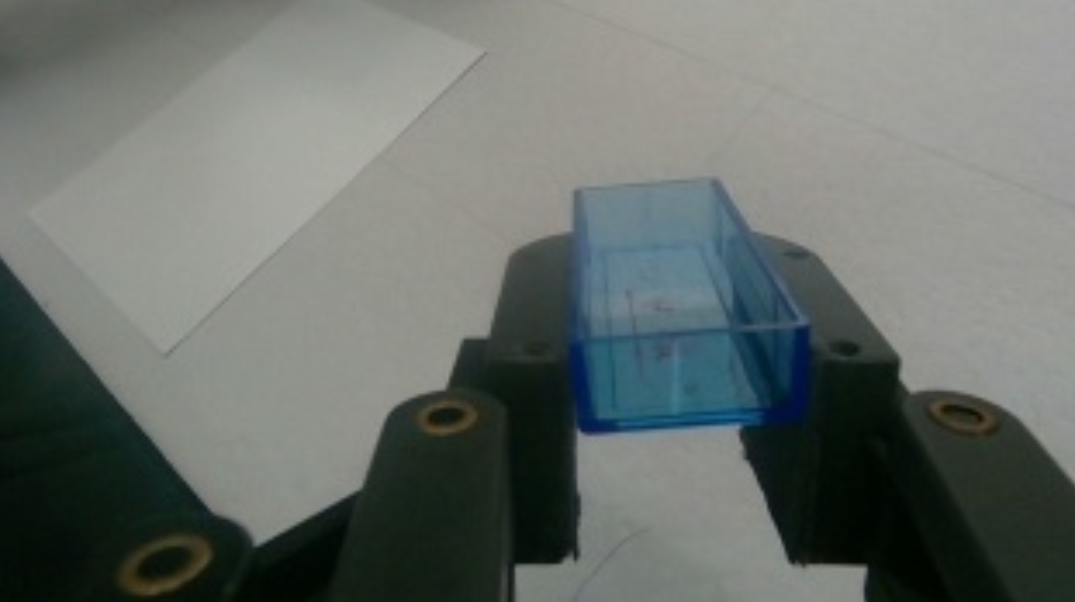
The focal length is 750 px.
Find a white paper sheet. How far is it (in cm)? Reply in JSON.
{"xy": [178, 212], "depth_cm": 26.2}
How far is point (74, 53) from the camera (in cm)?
33.2
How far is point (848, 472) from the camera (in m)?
0.08
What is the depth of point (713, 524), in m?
0.17
